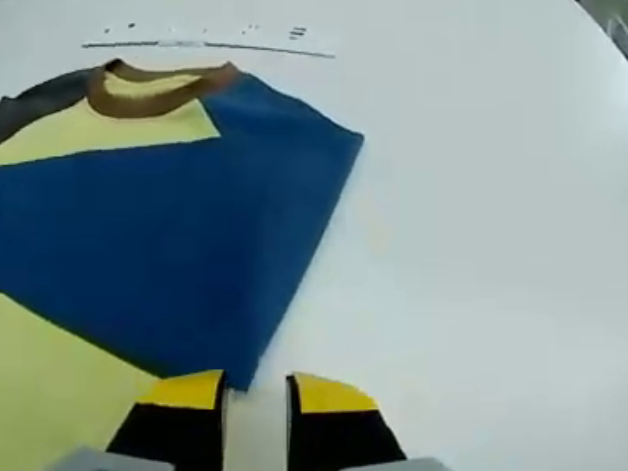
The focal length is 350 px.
point (x=157, y=328) depth - 0.140 meters
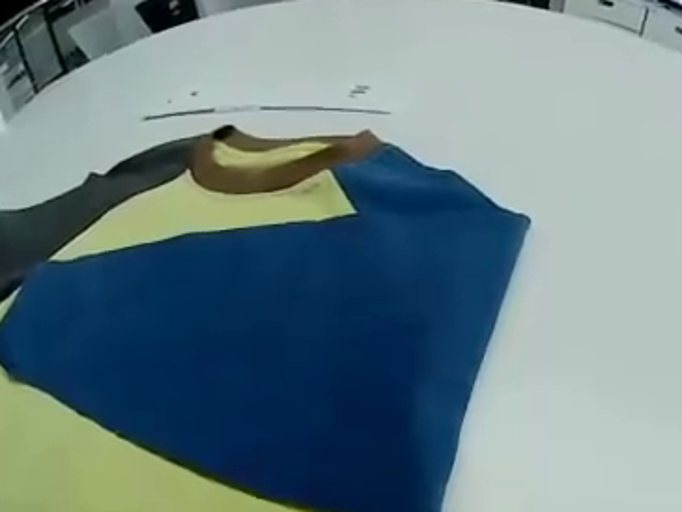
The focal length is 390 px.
point (x=370, y=98) depth - 0.309 meters
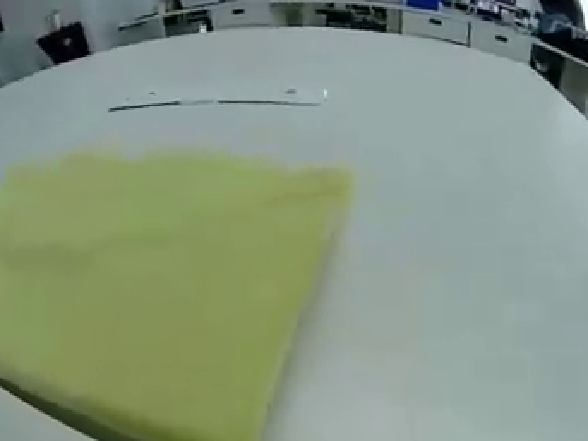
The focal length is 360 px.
point (x=444, y=397) depth - 0.133 meters
